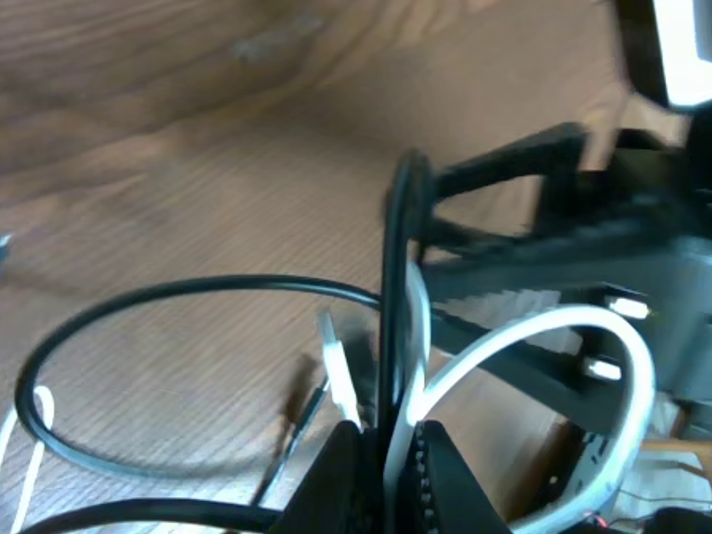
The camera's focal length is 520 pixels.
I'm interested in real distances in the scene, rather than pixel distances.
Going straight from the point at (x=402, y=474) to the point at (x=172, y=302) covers 24.4 cm.
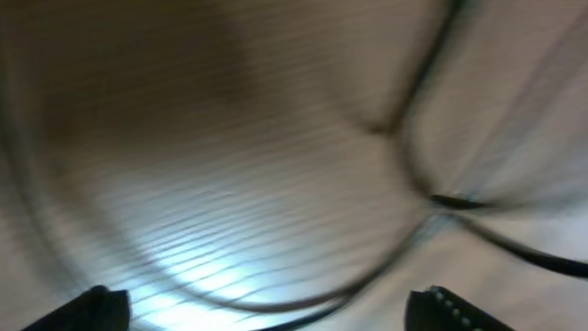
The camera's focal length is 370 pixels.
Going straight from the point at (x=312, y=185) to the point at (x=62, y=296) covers 11.9 cm.
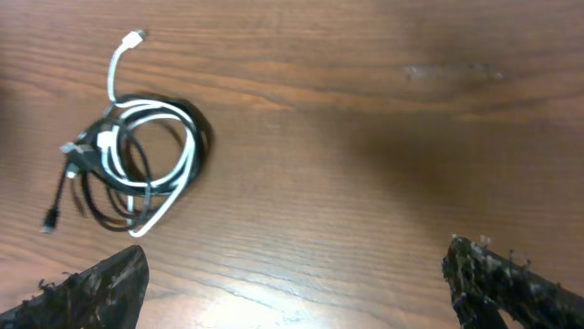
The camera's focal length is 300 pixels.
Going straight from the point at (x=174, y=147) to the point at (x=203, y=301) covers 14.7 cm.
